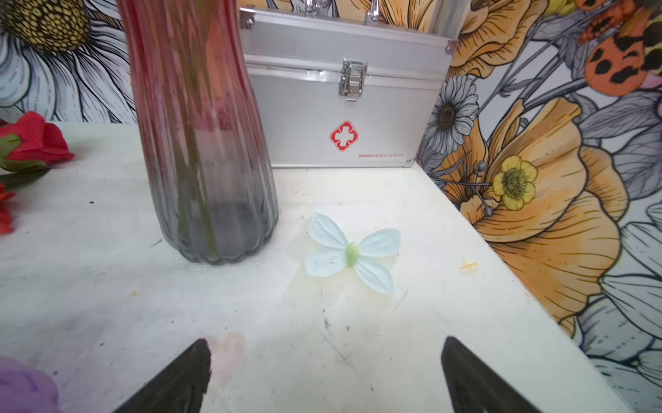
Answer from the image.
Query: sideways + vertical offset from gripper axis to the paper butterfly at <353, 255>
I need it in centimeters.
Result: To line the gripper up with the paper butterfly at <353, 255> in its own frame, it should move 2.7 cm to the right and 5.1 cm down.
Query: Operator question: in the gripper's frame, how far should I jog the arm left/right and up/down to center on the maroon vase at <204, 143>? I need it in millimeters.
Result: In gripper coordinates, pointing the fingers straight at the maroon vase at <204, 143> calls for a shift of 81 mm to the left and 59 mm up.
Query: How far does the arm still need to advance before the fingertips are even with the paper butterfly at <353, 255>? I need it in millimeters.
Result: Measured along the approach axis, the fingertips are short of the paper butterfly at <353, 255> by 130 mm.
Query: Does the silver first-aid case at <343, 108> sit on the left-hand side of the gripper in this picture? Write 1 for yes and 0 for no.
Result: 0
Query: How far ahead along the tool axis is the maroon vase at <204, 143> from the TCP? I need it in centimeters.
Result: Depth-wise, along the approach, the maroon vase at <204, 143> lies in front of the fingers by 9.3 cm.
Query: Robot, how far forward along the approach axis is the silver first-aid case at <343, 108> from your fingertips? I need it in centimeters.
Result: For the fingertips to be even with the silver first-aid case at <343, 108>, the arm must advance 26.3 cm.
